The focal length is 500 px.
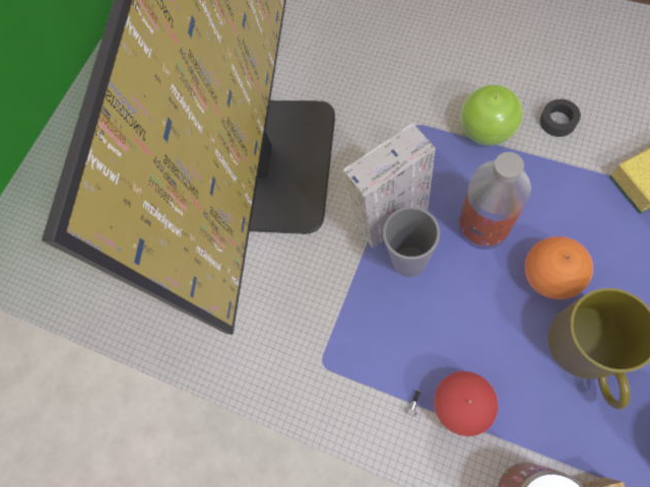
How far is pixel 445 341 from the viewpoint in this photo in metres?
0.645

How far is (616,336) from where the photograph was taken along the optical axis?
24.13 inches

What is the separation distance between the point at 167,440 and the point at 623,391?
136.4 centimetres

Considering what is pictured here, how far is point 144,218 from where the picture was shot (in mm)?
395

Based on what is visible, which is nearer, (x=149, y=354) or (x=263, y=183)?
(x=149, y=354)

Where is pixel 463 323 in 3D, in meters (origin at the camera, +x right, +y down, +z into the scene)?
(0.181, 0.104, 0.649)

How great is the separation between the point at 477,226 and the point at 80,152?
17.82 inches

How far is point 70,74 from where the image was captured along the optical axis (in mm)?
867

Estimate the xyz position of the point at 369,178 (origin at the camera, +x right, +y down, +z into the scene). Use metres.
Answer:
(0.048, -0.071, 0.546)

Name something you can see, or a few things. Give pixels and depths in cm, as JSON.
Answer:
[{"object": "bottle", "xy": [494, 201], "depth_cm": 55.5}, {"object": "monitor", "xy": [189, 152], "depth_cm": 46.6}, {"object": "mug", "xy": [605, 339], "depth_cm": 61.4}]

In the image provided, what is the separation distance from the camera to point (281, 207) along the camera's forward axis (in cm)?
73.1

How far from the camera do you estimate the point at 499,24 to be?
796 mm

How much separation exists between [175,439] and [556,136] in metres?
1.362

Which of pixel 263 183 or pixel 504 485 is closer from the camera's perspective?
pixel 504 485

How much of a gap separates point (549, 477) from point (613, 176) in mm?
413

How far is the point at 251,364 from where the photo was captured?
2.203ft

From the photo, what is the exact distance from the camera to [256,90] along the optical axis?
0.649 metres
